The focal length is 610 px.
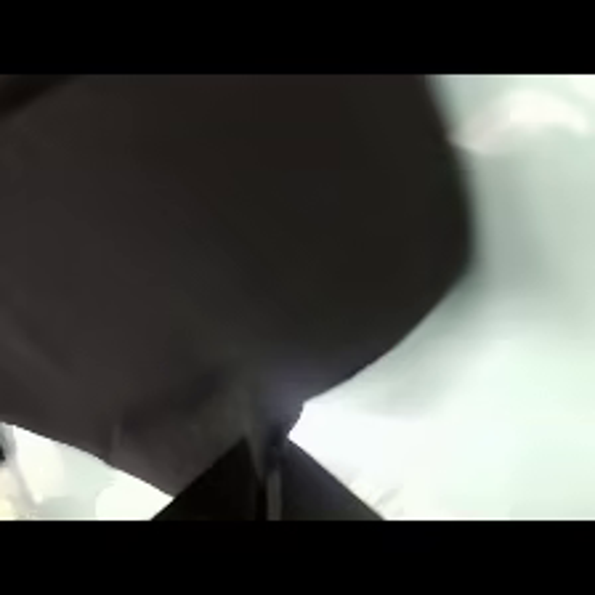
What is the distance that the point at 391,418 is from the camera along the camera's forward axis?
21.4 cm

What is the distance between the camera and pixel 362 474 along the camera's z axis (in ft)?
0.778

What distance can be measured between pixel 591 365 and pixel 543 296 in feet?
0.071

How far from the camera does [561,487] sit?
0.602 ft

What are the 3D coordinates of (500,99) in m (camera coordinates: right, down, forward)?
(0.056, -0.053, 0.141)

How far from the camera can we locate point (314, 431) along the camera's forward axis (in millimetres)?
245

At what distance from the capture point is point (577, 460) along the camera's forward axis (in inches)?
6.84

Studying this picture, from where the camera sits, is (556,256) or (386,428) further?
(386,428)

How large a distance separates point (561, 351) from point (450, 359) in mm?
34

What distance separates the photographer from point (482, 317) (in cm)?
17.2

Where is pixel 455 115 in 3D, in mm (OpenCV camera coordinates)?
(49, -53, 151)

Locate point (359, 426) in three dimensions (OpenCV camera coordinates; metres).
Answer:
(0.038, 0.035, 0.226)

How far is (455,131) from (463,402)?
0.273ft

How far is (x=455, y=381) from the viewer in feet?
0.620

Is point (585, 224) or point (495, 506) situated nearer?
point (585, 224)

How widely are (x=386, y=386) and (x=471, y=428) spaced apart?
0.100ft

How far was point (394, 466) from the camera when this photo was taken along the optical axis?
0.224m

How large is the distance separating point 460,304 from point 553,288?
2.8cm

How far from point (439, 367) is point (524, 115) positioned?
8.0 cm

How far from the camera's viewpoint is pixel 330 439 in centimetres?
24.0
